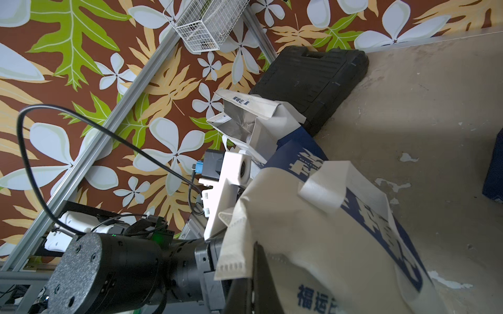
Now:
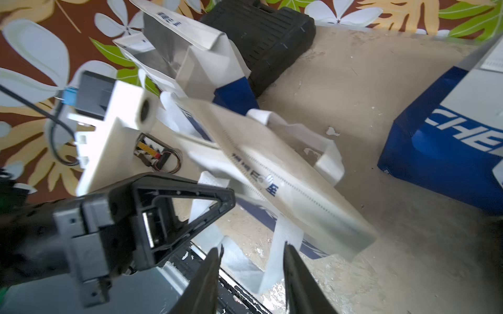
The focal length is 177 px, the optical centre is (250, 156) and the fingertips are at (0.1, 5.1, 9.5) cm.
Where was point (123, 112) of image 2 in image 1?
[229, 173]
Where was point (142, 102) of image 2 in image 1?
[241, 164]
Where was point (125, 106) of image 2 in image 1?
[231, 169]
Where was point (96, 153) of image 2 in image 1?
[214, 205]
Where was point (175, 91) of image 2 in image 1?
[248, 150]
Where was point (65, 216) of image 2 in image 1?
[200, 255]
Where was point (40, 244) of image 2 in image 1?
[184, 274]
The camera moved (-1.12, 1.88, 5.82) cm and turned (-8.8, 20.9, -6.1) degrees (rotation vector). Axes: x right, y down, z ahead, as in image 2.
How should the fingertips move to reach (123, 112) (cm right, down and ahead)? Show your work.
Same point in image 1: (229, 173)
Lens distortion: small, but non-square pixels can throw off triangulation
Estimated depth ≈ 13.4 cm
Right of the camera ≈ -9.6 cm
Down from the camera ≈ -3.1 cm
From the fingertips = (right, down, depth) - fingertips = (-9.6, -3.1, 13.4) - (0.1, 5.1, 9.5) = (-9.7, -8.2, 3.9) cm
Would the fingertips close on that exact spot? no
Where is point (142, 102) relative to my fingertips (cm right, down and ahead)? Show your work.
Same point in image 1: (241, 164)
Lens distortion: small, but non-square pixels can throw off triangulation
Estimated depth ≈ 14.1 cm
Right of the camera ≈ -8.6 cm
Down from the camera ≈ -4.0 cm
From the fingertips = (right, down, depth) - fingertips = (-8.6, -4.0, 14.1) - (0.1, 5.1, 9.5) = (-8.7, -9.1, 4.6) cm
Would the fingertips close on that exact spot? no
